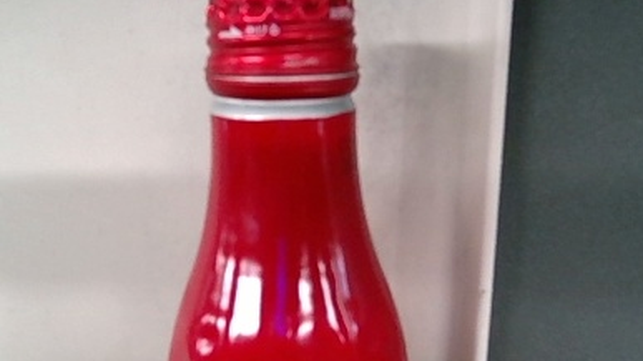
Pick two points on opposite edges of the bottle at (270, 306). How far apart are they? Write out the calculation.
Real size ≈ 4.1 cm
Opposite edges: (181, 306), (392, 306)
Apparent size = 392 − 181 = 211 px
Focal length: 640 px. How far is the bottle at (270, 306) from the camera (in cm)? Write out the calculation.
Distance from the camera = focal length × real size / apparent size = 640 × 4.1 / 211 = 12.4 cm
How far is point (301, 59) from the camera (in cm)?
10.9
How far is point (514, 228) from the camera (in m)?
0.171
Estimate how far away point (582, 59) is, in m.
0.162
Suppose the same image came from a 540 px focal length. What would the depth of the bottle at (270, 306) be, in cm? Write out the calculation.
Distance from the camera = focal length × real size / apparent size = 540 × 4.1 / 211 = 10.5 cm
